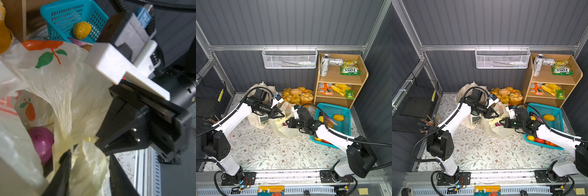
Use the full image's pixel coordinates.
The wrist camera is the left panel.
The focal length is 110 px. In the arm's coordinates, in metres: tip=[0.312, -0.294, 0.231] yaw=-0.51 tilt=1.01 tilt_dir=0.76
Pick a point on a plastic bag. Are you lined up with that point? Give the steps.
Plastic bag: at (51, 81)
Where the gripper would land if lowered straight down: (50, 160)
Gap right in the image ≈ -0.038 m
Gap up in the image ≈ 0.088 m
Image right, in the arm's axes = (cos(yaw), sin(yaw)) = (cos(-0.51), sin(-0.51)) = (0.873, -0.488)
Image up, in the arm's axes = (-sin(yaw), cos(yaw)) = (0.488, 0.873)
Move = gap right * image right + gap up * image up = -0.038 * (0.873, -0.488) + 0.088 * (0.488, 0.873) = (0.010, 0.095) m
Target = tip + move = (0.312, -0.294) + (0.010, 0.095) = (0.322, -0.199) m
Length of the move = sqrt(0.010^2 + 0.095^2) = 0.096 m
Lined up (within 0.02 m)? 0.096 >= 0.02, so no
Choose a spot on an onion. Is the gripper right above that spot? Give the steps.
Onion: at (41, 142)
Where the gripper would land if lowered straight down: (50, 160)
Gap right in the image ≈ -0.029 m
Gap up in the image ≈ 0.030 m
Image right, in the arm's axes = (cos(yaw), sin(yaw)) = (cos(-0.51), sin(-0.51)) = (0.873, -0.488)
Image up, in the arm's axes = (-sin(yaw), cos(yaw)) = (0.488, 0.873)
Move = gap right * image right + gap up * image up = -0.029 * (0.873, -0.488) + 0.030 * (0.488, 0.873) = (-0.011, 0.040) m
Target = tip + move = (0.312, -0.294) + (-0.011, 0.040) = (0.301, -0.254) m
Length of the move = sqrt((-0.011)^2 + 0.040^2) = 0.041 m
Lined up (within 0.02 m)? 0.041 >= 0.02, so no
